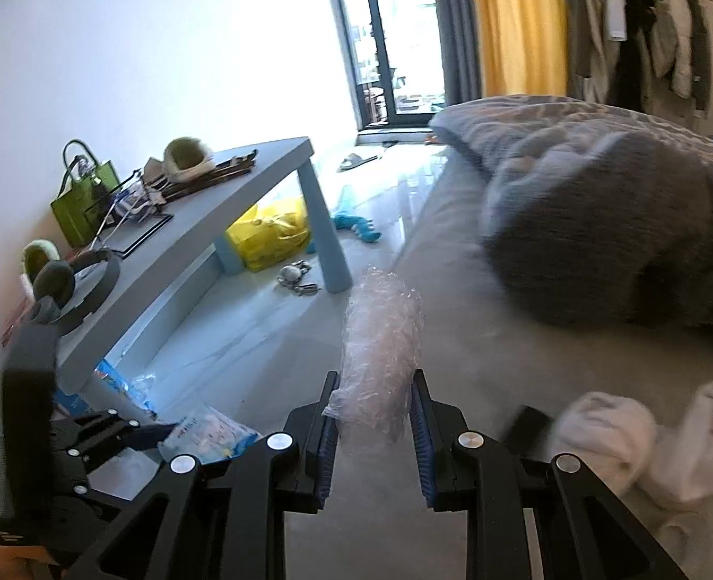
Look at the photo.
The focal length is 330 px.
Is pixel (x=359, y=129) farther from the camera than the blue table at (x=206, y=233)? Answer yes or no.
yes
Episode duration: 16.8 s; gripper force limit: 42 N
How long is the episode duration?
The episode duration is 16.8 s.
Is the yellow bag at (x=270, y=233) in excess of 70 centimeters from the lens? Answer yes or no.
yes
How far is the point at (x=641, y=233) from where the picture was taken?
around 13.1 centimeters
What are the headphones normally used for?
Listening to audio
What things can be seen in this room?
There is a bed with bedding, a table with a green bag and headphones on it, a yellow bag on the floor, curtains, hanging clothes and a black gripper.
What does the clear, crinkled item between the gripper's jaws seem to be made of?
Clear plastic
